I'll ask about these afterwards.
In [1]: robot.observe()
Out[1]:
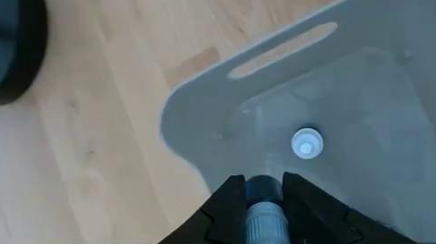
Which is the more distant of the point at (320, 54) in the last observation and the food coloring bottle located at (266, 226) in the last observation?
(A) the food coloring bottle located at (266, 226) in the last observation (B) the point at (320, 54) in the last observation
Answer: (B) the point at (320, 54) in the last observation
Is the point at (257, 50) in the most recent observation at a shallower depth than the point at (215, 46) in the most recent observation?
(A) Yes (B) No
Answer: (A) Yes
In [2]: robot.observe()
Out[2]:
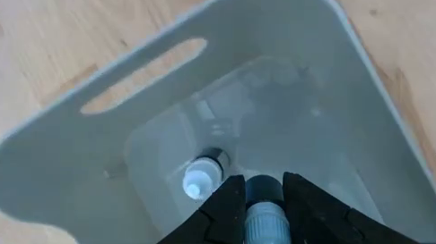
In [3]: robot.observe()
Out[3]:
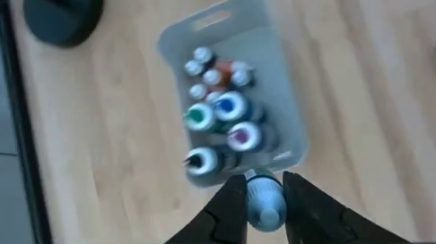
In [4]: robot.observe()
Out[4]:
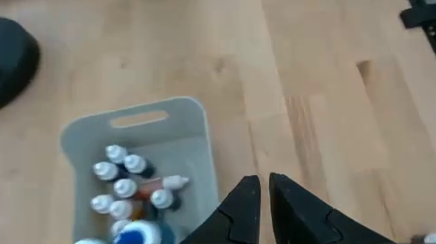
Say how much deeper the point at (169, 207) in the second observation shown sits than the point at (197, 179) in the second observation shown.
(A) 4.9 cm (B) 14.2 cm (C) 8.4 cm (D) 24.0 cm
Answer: (A) 4.9 cm
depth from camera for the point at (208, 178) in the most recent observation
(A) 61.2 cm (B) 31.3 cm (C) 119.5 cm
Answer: (B) 31.3 cm
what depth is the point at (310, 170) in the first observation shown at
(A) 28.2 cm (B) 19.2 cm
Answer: (B) 19.2 cm
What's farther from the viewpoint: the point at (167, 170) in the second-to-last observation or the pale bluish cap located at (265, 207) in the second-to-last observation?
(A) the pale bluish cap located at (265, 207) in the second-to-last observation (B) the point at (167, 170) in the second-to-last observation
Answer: (B) the point at (167, 170) in the second-to-last observation
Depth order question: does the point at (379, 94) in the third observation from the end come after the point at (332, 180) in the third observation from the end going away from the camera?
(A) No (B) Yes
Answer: (A) No
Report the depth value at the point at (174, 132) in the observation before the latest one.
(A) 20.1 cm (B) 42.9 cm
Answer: (B) 42.9 cm
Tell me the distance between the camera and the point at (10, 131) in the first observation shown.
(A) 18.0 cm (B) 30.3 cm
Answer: (B) 30.3 cm
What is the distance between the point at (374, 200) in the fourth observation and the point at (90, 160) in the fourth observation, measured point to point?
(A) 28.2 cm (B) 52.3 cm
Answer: (A) 28.2 cm
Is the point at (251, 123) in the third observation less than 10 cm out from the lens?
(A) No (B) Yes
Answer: (A) No
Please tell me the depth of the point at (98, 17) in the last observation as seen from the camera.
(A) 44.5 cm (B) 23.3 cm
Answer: (A) 44.5 cm
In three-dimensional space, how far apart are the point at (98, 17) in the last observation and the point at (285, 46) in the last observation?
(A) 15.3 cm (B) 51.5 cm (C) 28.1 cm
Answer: (C) 28.1 cm
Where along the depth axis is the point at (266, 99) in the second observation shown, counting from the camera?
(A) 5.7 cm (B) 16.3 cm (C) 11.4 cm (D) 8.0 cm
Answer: (B) 16.3 cm
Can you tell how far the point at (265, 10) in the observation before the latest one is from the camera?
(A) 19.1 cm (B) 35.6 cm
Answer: (B) 35.6 cm
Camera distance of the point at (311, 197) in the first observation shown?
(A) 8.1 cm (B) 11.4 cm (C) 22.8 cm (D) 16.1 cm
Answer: (A) 8.1 cm
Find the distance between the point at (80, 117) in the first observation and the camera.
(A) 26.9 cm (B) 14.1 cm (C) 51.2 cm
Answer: (A) 26.9 cm
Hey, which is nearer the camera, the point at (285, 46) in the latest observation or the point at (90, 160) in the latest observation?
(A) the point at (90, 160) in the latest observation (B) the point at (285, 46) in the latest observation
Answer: (A) the point at (90, 160) in the latest observation
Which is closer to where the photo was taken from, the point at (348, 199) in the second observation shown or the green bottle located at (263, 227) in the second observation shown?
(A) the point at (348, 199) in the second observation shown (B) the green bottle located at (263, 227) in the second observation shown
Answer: (B) the green bottle located at (263, 227) in the second observation shown
